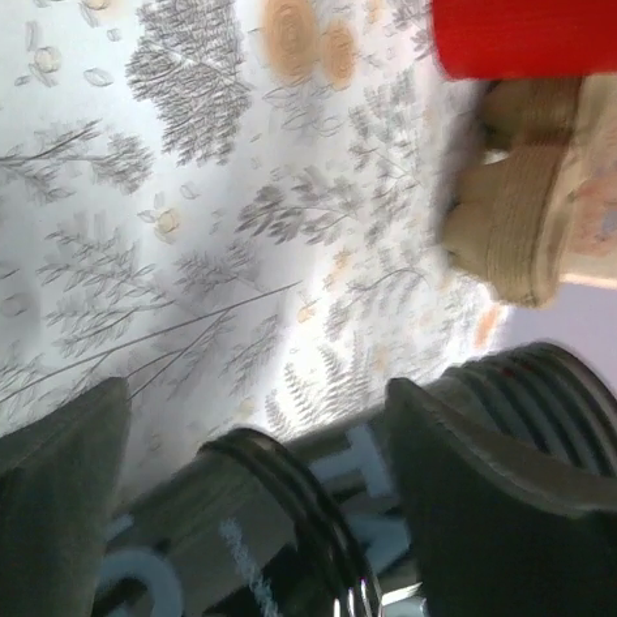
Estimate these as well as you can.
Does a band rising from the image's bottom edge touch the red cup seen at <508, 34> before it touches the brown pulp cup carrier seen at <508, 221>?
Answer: no
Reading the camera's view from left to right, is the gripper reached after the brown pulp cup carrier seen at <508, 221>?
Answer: no
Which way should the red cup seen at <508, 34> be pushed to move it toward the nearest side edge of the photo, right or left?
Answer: right
